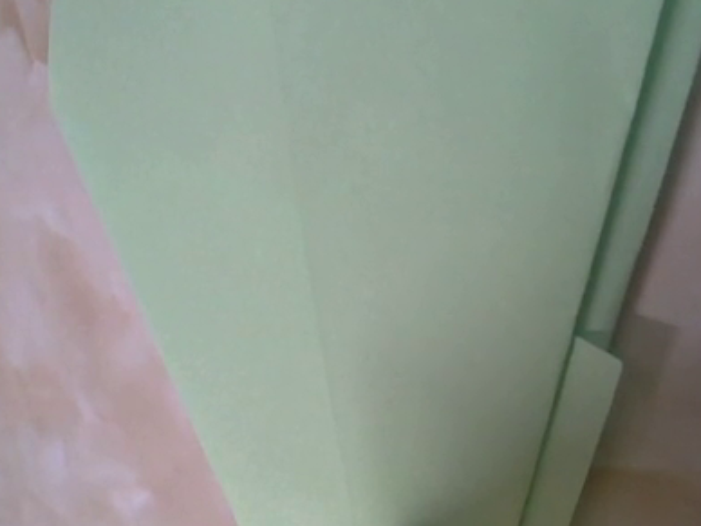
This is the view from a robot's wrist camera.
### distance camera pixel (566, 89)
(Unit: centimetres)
~6.8 cm

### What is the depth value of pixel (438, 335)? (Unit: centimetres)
~8.2 cm

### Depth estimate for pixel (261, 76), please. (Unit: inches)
~3.7 in

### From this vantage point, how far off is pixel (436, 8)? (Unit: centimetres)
~7.6 cm

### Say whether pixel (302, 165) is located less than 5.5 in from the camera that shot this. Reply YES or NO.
YES

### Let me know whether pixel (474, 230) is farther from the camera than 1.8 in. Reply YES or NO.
YES

